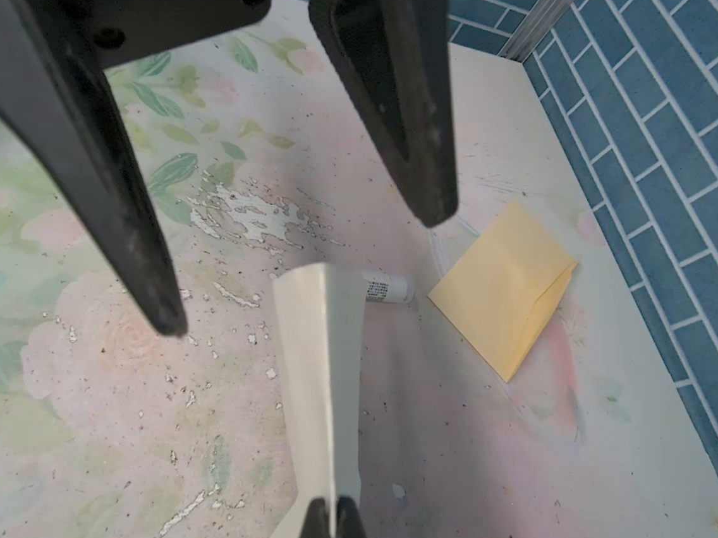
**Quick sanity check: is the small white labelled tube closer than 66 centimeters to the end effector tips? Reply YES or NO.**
YES

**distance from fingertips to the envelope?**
about 43.7 centimeters

